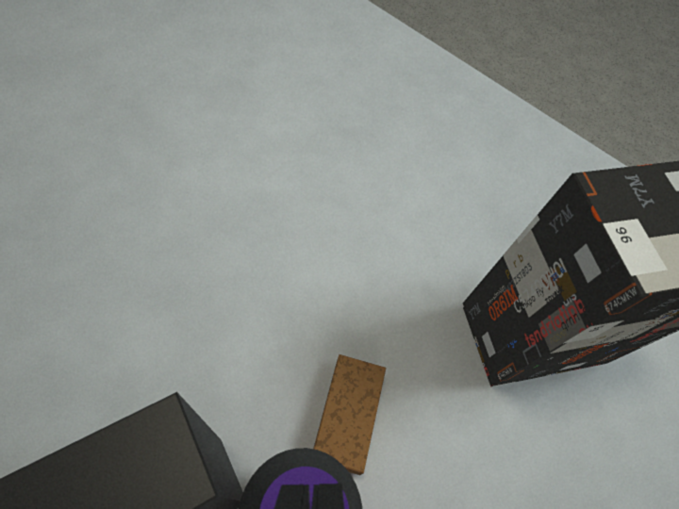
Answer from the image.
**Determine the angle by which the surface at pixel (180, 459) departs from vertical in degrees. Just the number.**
90

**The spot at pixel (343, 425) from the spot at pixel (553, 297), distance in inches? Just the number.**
5.7

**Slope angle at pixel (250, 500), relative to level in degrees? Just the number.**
66

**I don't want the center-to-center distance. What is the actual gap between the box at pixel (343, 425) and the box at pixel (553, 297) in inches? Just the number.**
2.9

